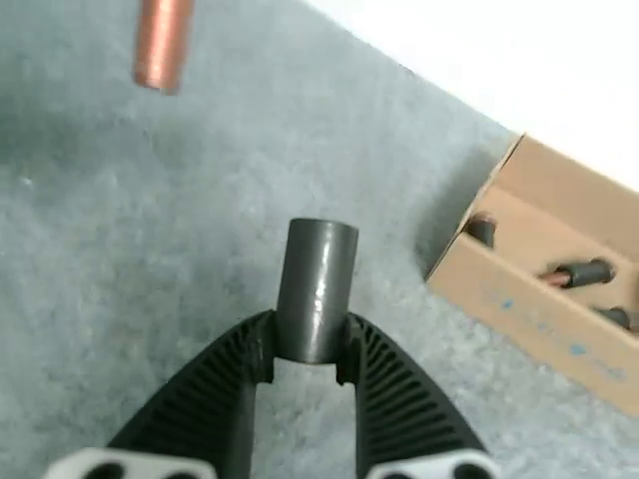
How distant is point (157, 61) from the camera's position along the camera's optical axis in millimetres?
82

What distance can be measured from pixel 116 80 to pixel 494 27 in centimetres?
33.7

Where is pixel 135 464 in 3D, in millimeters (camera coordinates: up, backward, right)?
(-35, -69, -30)

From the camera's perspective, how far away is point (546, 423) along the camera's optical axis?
0.817 ft

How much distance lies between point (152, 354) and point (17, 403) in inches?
2.22

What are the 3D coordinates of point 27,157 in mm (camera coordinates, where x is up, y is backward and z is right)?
(51, -279, -188)

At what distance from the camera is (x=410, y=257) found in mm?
306

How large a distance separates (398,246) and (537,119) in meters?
0.24

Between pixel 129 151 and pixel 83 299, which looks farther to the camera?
pixel 129 151

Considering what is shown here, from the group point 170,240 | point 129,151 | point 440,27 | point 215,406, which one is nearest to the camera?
point 215,406

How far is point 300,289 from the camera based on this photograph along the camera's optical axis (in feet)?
0.40

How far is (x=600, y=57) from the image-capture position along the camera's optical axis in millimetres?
390

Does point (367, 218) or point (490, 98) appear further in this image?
point (490, 98)

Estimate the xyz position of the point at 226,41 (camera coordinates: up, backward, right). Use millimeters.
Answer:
(188, -427, -100)

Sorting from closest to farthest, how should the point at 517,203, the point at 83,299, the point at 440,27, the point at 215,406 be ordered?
1. the point at 215,406
2. the point at 83,299
3. the point at 517,203
4. the point at 440,27

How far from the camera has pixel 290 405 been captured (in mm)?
219

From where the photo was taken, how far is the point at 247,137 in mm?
344

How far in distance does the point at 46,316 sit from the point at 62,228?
5.7 centimetres

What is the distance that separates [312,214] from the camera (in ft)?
1.01

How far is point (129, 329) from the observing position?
8.84 inches

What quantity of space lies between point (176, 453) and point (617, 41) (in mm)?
449

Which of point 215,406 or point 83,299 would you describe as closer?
point 215,406

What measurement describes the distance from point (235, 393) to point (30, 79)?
13.34 inches
